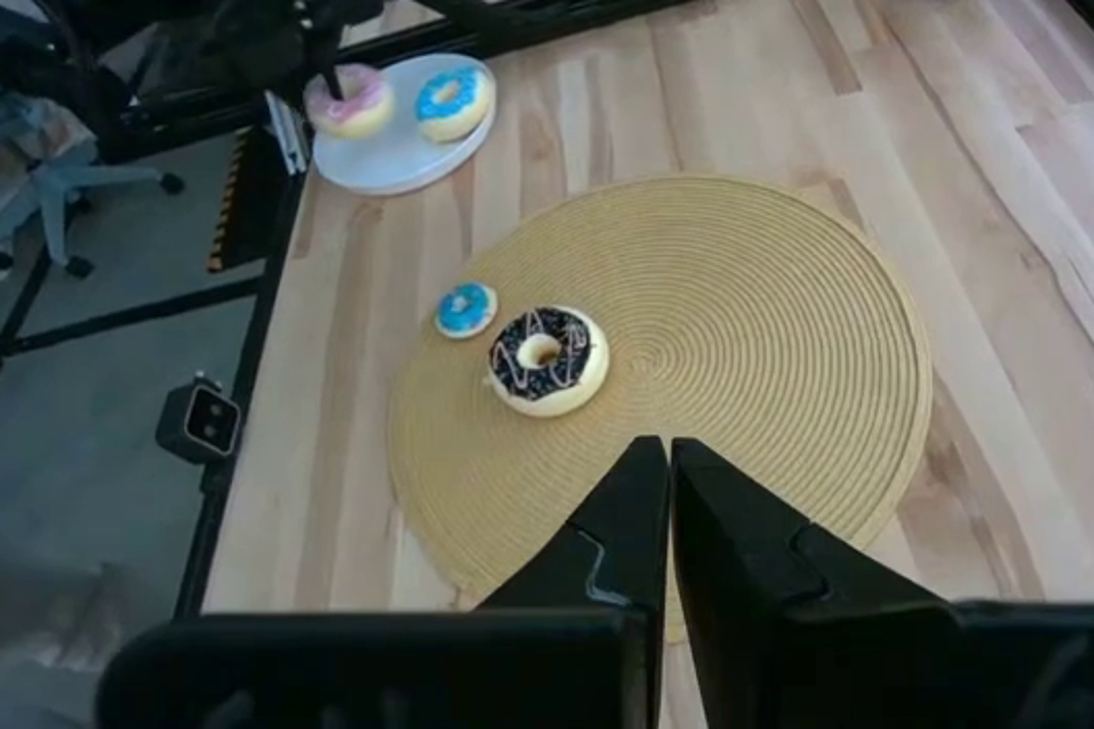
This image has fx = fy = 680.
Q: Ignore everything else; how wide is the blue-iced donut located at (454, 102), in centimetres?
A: 7.7
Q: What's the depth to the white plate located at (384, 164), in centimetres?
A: 64.5
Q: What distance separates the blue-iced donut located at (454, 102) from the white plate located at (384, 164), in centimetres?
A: 9.0
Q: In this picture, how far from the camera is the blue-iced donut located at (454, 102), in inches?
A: 24.9
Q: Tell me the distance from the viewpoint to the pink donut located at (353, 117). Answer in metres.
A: 0.600
